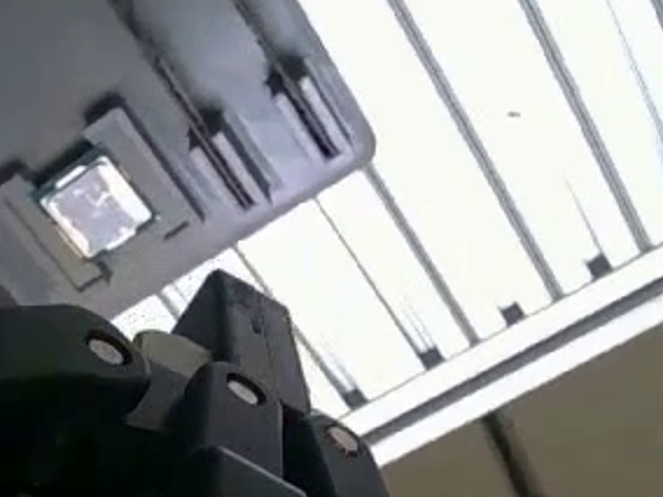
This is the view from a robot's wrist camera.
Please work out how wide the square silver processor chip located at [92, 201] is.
3.5cm
